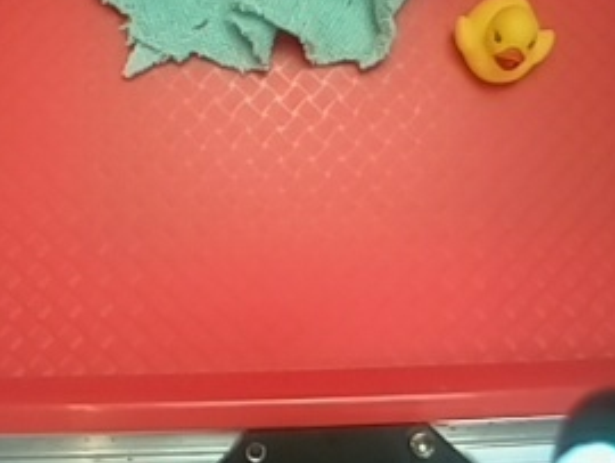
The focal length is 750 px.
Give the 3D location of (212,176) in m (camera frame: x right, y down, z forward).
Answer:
(-0.036, -0.021, 0.284)

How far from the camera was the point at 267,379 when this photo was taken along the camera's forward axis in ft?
0.91

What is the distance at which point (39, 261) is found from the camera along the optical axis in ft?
0.92

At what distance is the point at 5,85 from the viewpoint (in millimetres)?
282

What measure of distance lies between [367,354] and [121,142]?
0.12 meters

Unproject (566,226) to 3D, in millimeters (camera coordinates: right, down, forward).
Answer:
(99, -2, 289)

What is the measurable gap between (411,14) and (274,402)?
15.5 centimetres

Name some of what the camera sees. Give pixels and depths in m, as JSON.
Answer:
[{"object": "red tray", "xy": [272, 343], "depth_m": 0.282}, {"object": "yellow duck", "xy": [502, 39], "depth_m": 0.279}]

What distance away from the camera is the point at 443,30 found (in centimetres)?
29.0

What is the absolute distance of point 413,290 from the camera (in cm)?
28.5

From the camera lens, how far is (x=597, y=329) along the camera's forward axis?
28.8cm

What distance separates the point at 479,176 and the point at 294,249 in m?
0.07

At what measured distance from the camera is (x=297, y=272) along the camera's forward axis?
0.28 m

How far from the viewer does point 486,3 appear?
0.28 metres

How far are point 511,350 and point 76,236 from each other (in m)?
0.17
